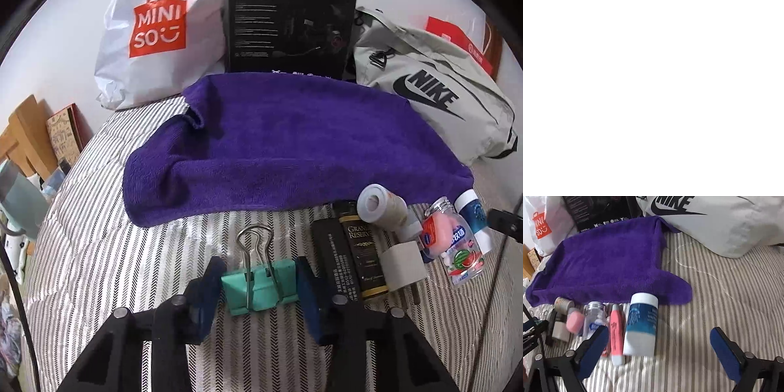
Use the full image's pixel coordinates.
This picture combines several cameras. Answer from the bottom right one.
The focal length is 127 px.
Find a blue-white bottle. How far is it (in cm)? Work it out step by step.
Pixel: (641, 326)
Edges: (626, 323), (657, 326)
Span in the image = sqrt((657 - 626)^2 + (326 - 323)^2) = 31 px
True span ≈ 3.5 cm
Distance from the camera = focal length * true span / span in the image = 127 * 3.5 / 31 = 14.3 cm
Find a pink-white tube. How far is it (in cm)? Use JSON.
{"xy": [617, 335], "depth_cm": 15.1}
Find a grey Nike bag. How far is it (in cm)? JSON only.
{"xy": [718, 207], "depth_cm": 14.6}
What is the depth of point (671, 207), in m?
0.211
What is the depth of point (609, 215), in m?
0.319
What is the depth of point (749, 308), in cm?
15.5
